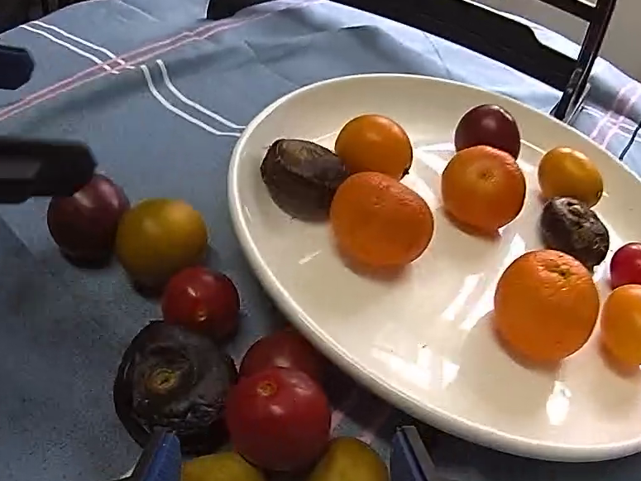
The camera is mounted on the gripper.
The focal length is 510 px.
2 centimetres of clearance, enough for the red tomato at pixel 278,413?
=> no
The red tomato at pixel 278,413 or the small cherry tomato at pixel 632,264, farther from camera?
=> the small cherry tomato
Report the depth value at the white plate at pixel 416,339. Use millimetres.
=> roughly 200 millimetres
